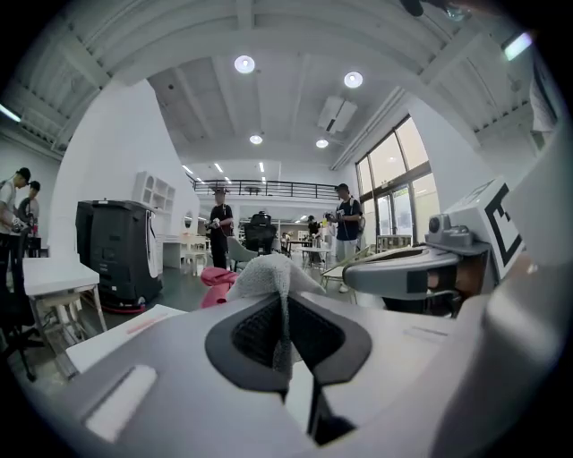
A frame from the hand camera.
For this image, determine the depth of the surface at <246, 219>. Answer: Maybe 6.56 m.
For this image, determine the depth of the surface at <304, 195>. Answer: Maybe 6.70 m.
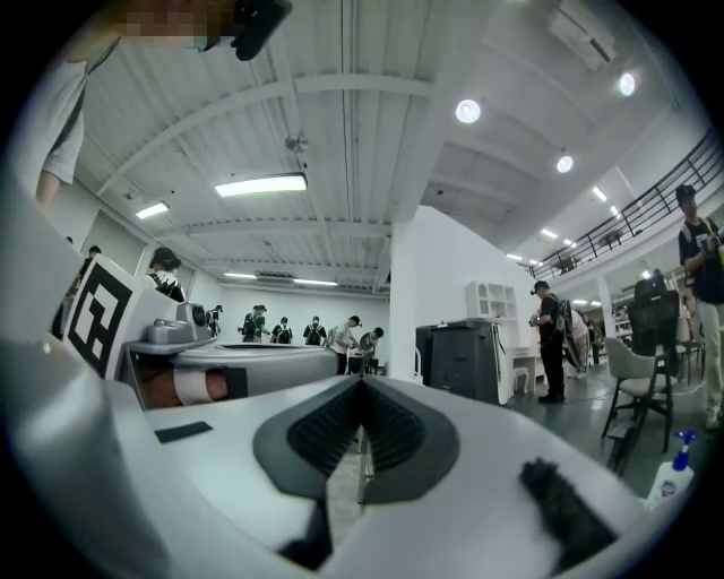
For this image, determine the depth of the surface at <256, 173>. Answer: Maybe 1.59 m.
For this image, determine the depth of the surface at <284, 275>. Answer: Maybe 4.37 m.
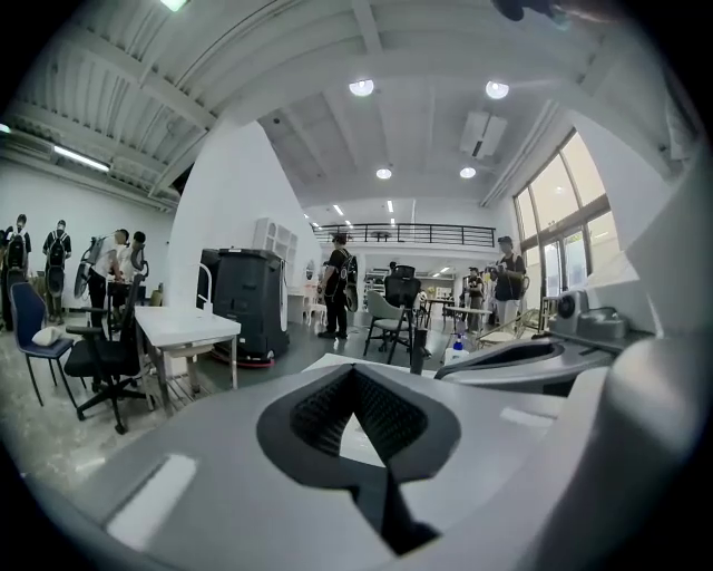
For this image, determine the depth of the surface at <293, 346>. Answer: Maybe 1.93 m.
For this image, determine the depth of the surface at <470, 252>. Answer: Maybe 5.26 m.
